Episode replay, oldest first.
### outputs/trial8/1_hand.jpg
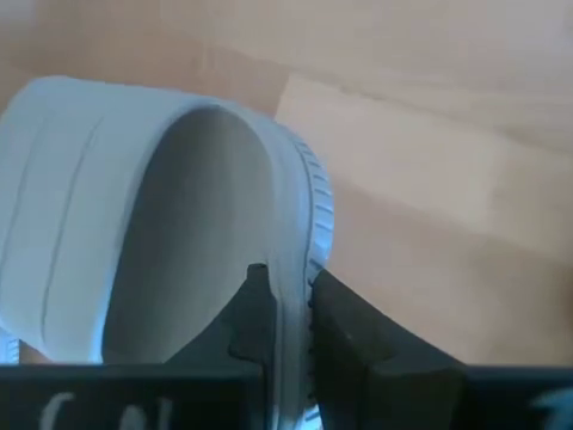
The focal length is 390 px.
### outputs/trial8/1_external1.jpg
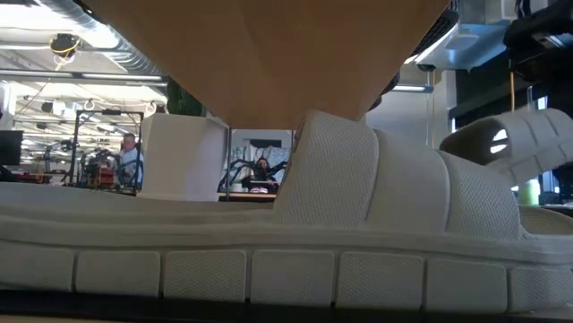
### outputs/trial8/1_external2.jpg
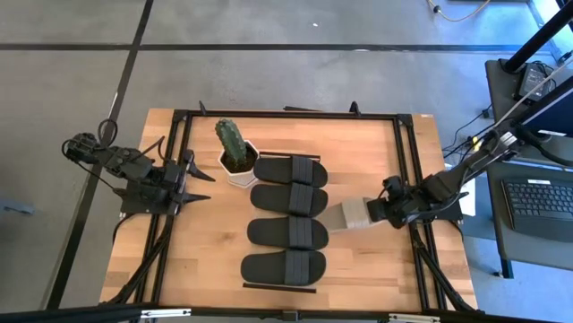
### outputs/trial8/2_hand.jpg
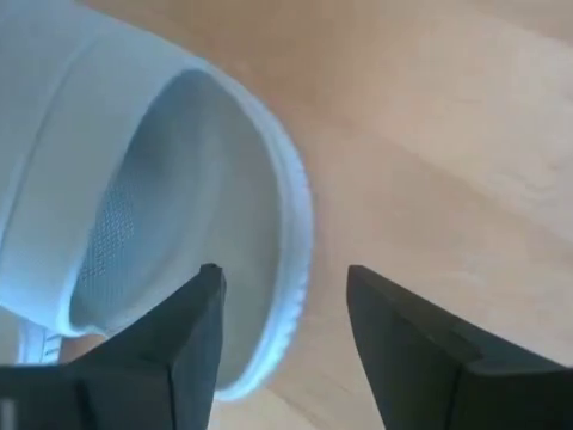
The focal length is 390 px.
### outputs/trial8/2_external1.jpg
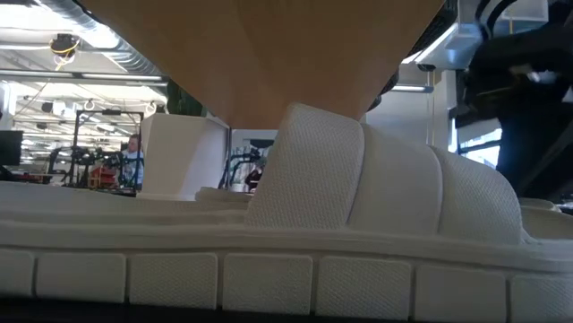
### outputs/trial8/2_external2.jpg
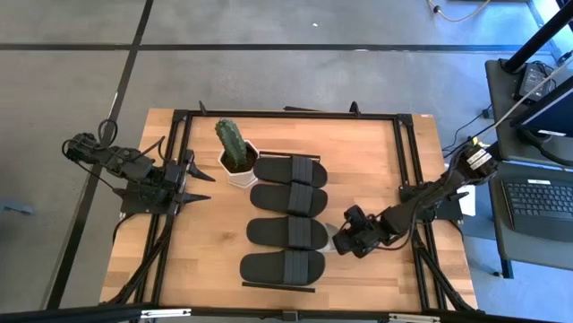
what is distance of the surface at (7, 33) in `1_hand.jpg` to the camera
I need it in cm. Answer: 24.4 cm.
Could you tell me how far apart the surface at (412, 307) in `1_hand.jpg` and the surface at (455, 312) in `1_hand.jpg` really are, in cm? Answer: 1.9 cm.
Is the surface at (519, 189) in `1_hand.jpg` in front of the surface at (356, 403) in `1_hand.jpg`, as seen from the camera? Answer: No.
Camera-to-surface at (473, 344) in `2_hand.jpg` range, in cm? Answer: 6.6 cm.
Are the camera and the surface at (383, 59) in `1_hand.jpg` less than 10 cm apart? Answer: No.
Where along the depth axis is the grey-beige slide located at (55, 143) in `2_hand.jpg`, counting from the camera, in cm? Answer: 9.3 cm.
